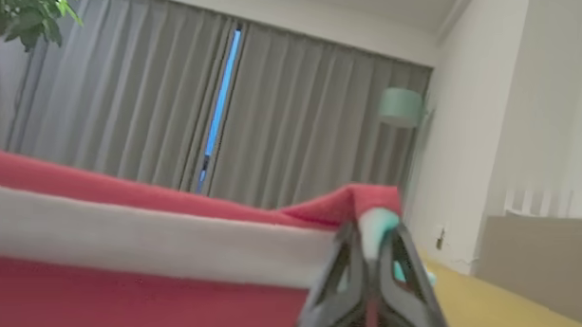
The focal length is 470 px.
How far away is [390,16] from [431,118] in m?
0.971

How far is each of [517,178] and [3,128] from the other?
3605mm

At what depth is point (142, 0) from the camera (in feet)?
12.658

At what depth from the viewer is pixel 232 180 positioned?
3674 mm

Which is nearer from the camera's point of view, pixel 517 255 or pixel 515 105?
pixel 517 255

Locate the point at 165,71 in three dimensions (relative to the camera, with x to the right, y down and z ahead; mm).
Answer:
(-929, -689, 3789)

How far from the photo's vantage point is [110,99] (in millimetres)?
3789

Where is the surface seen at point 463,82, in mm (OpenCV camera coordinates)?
(937, -443, 2473)

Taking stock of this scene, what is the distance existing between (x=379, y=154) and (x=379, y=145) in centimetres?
6.7

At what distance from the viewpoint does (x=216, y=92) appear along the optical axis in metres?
3.751

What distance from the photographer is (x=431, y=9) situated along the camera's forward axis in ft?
10.960

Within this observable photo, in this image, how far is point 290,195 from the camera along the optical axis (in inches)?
141.54

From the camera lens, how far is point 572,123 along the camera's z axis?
1.624 meters

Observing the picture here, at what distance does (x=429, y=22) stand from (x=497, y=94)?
189.4 centimetres

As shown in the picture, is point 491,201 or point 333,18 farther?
point 333,18

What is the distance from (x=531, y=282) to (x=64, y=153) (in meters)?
3.467

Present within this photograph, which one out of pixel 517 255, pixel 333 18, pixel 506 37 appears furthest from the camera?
pixel 333 18

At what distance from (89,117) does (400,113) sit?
231.2cm

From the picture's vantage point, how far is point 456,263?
71.48 inches

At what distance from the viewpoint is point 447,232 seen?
2044mm

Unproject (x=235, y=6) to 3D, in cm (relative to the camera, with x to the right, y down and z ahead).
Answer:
(-40.1, -118.8, 374.0)

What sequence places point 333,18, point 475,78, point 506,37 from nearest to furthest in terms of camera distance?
point 506,37 < point 475,78 < point 333,18

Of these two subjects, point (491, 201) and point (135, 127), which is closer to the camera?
point (491, 201)
